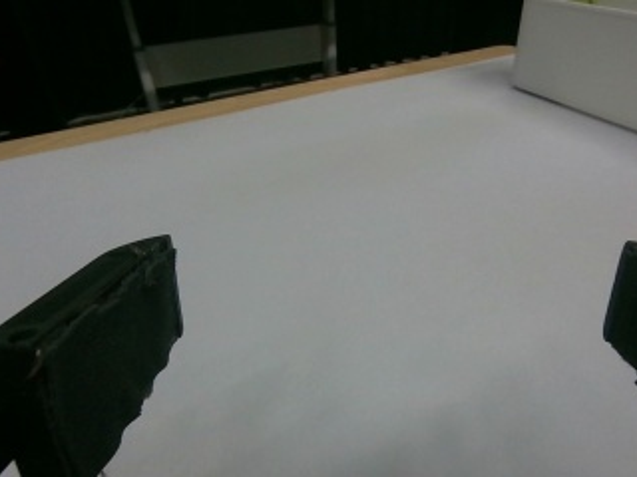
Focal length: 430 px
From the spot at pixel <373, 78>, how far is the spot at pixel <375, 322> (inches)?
17.1

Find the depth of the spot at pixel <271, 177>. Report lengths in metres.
0.329

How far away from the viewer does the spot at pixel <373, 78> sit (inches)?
22.2

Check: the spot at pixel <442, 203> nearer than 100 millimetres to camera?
No

